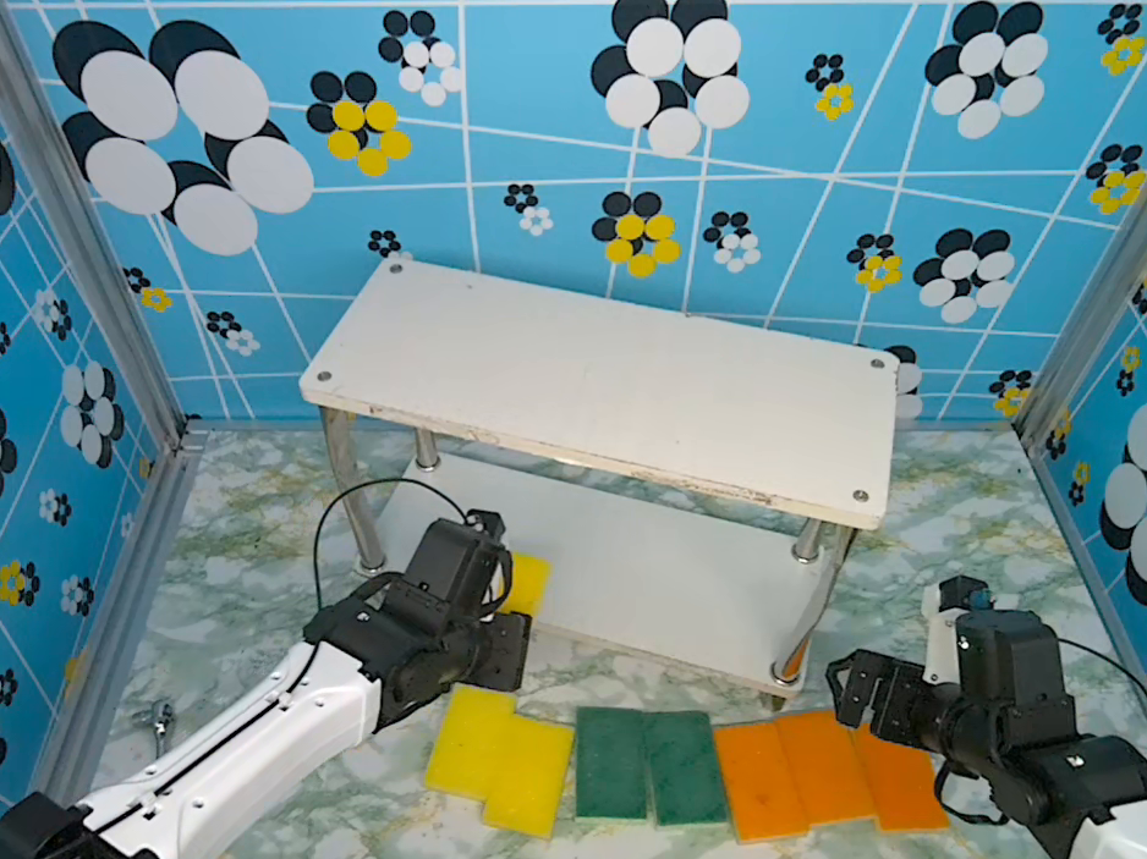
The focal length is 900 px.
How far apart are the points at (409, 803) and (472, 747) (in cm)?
8.3
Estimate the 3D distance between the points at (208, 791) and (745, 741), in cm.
59.5
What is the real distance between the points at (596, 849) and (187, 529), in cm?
63.5
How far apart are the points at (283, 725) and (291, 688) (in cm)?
2.6
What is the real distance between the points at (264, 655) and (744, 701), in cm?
53.3
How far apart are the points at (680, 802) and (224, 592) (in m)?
0.581
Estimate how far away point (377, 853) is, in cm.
87.3
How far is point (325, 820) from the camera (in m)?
0.894
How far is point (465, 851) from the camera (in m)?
0.873
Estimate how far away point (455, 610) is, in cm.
66.5
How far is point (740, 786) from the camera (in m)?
0.896
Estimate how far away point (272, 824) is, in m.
0.891
